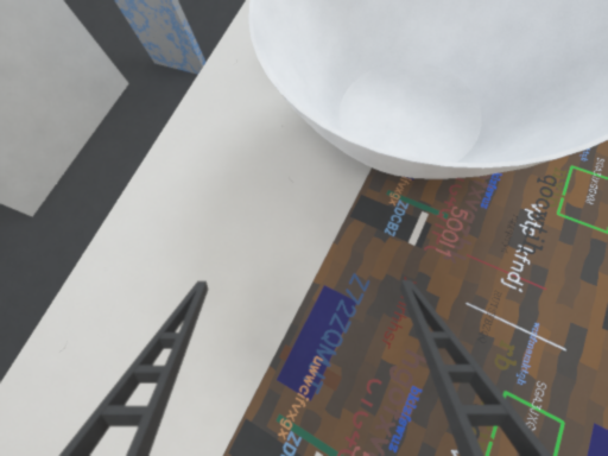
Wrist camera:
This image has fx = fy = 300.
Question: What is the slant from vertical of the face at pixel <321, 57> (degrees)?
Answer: Around 31°

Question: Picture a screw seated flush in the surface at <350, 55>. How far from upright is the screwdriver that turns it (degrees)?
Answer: Around 58°

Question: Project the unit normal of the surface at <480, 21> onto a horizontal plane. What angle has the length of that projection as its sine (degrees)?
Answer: Around 59°

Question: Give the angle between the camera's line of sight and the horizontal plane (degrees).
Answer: Around 69°

